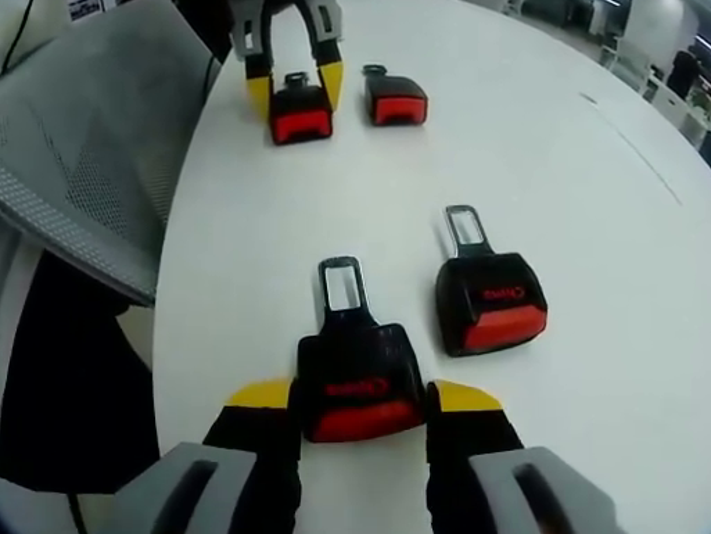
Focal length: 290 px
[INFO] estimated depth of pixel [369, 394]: 10.9 cm
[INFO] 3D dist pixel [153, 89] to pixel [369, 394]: 35.6 cm
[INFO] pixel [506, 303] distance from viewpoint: 12.7 cm
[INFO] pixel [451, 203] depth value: 20.7 cm
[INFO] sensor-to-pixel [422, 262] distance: 17.8 cm
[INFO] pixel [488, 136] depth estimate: 26.1 cm
